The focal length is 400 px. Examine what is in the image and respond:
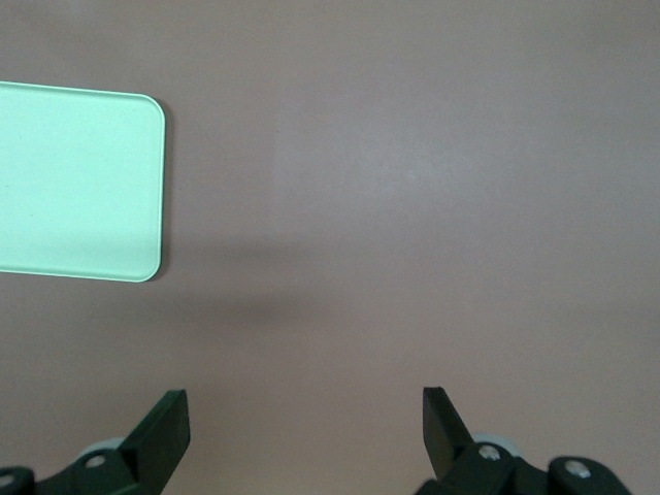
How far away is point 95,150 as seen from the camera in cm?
56.2

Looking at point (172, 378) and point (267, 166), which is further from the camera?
point (172, 378)

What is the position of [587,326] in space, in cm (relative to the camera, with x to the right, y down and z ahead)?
(39.1, 11.9, 60.7)

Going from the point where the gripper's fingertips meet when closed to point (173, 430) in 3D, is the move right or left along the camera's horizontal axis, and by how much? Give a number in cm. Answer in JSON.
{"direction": "left", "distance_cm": 4.3}

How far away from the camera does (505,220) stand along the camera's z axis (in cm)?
58.5

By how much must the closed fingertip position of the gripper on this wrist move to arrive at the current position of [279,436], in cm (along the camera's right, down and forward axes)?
(-7.2, 23.5, 46.0)

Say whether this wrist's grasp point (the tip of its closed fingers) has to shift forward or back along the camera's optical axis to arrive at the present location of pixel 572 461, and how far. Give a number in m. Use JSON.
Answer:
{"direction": "back", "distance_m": 0.067}

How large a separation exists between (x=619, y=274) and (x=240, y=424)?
623 mm

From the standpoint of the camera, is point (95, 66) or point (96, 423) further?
point (96, 423)

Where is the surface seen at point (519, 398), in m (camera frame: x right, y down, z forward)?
(0.292, 0.234, 0.620)

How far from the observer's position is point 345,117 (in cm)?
56.4

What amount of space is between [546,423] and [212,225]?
0.600m

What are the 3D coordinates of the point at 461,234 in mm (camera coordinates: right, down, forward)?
(190, -21, 587)

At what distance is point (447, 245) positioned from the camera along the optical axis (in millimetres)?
589

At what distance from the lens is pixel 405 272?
593mm

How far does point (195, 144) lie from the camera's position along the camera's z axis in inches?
22.32

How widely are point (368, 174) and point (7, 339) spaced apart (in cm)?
59.7

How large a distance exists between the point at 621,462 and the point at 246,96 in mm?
811

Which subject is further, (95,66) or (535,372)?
(535,372)

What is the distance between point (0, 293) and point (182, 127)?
0.371m

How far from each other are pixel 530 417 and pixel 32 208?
81.3 centimetres

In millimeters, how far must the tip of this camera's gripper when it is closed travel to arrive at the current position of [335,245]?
429

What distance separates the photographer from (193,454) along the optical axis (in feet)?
2.052

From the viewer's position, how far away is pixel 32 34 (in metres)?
0.546

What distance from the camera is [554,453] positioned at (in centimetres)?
63.2
